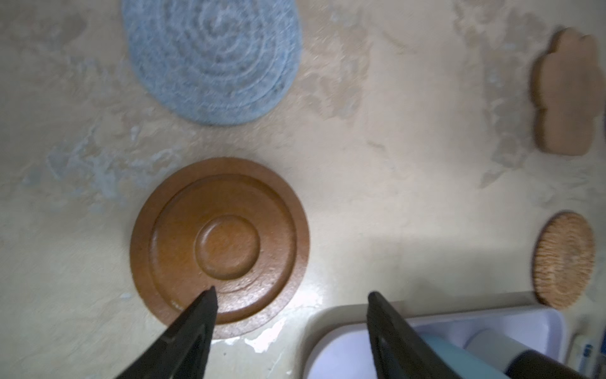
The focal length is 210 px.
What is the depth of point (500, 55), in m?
0.201
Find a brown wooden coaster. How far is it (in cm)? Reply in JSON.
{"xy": [219, 245], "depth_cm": 14.0}
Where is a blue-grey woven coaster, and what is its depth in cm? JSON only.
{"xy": [213, 59], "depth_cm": 13.0}
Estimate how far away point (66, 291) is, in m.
0.123
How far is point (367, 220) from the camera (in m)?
0.174
